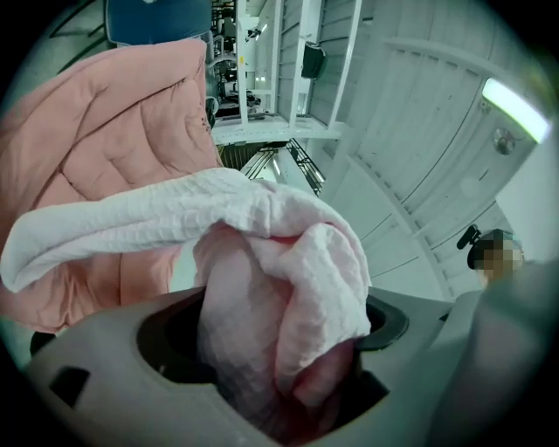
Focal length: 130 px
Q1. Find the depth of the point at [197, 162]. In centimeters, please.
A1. 45

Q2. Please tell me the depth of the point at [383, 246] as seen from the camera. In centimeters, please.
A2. 185

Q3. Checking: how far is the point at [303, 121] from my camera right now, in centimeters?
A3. 129

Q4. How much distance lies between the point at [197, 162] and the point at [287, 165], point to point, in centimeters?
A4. 513

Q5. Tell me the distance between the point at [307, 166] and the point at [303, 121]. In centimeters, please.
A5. 413

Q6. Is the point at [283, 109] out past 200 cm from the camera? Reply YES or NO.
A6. NO

